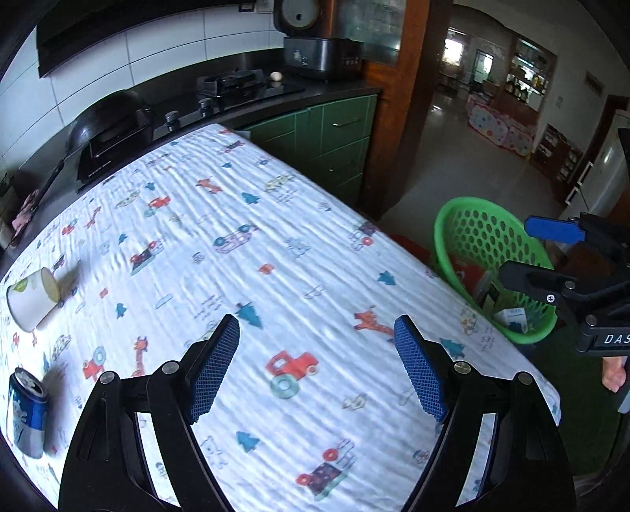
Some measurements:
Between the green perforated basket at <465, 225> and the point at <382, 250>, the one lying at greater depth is the green perforated basket at <465, 225>.
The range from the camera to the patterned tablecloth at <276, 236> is 26 cm.
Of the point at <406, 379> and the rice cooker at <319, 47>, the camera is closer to the point at <406, 379>.
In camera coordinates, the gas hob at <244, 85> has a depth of 66 cm.
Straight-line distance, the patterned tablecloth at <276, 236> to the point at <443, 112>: 419 cm.
